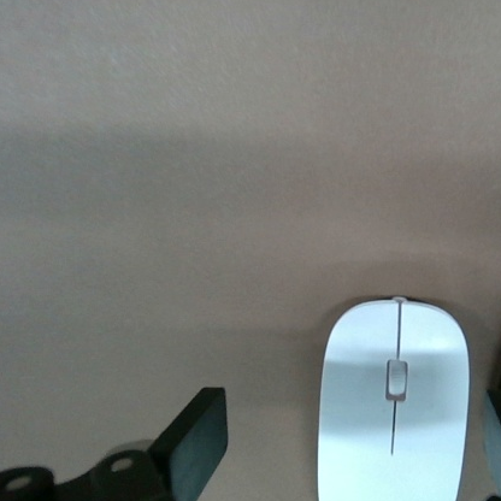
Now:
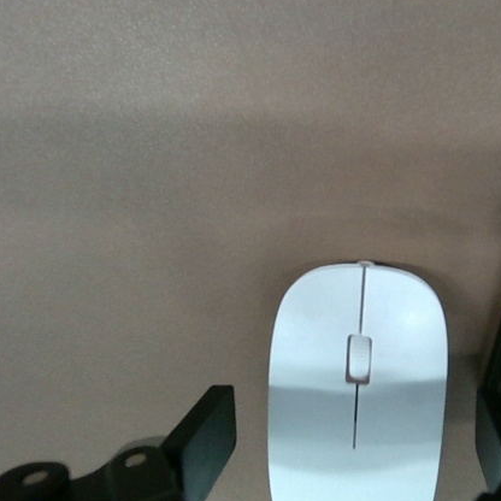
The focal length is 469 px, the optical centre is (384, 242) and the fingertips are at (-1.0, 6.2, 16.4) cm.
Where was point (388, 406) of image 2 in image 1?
[420, 419]
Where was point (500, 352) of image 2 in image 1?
out of view
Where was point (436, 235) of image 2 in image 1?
[457, 275]
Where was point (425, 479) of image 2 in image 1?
[449, 482]
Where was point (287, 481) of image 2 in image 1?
[332, 484]
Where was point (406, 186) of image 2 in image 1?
[433, 234]
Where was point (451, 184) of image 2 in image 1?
[469, 233]
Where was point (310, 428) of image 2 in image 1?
[354, 438]
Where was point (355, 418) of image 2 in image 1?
[393, 429]
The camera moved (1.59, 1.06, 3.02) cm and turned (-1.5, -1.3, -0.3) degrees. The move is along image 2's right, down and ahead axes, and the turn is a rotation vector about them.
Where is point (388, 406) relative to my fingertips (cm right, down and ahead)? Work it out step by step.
Match in image 1: (420, 419)
Lens distortion: small
Without the rotation = (420, 419) rotated by (1.5, 1.3, 0.3) degrees = (429, 406)
Disparity in x = 429 - 388 = 41 px
Pixels from centre = 429 - 384 = 45 px
Depth = (focal length · move right - pixels from centre · move ahead) / disparity = (469 · 1.59 - 45 · 3.02) / 41 = (745.71 - 135.9) / 41 = 609.81 / 41 = 14.9 cm
Right of the camera = (x - centre x) · depth / focal length = (388 - 384) · 14.9 / 469 = 0.1 cm
Down from the camera = (y - centre y) · depth / focal length = (406 - 242) · 14.9 / 469 = 5.2 cm
From the fingertips = (right, down, depth) - fingertips = (0.1, 5.2, 14.9) - (-1.0, 6.2, 16.4) = (1.1, -1.0, -1.5) cm
Between the fingers? maybe
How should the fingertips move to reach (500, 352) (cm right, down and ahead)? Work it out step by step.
Match in image 1: out of view, so can't triangulate
Depth by eye ≈ 15.5 cm
Right of the camera = (x - centre x) · depth / focal length = (500 - 384) · 15.5 / 469 = 3.8 cm
Down from the camera = (y - centre y) · depth / focal length = (352 - 242) · 15.5 / 469 = 3.6 cm
From the fingertips = (right, down, depth) - fingertips = (3.8, 3.6, 15.5) - (-1.0, 6.2, 16.4) = (4.8, -2.6, -0.9) cm
Between the fingers? no
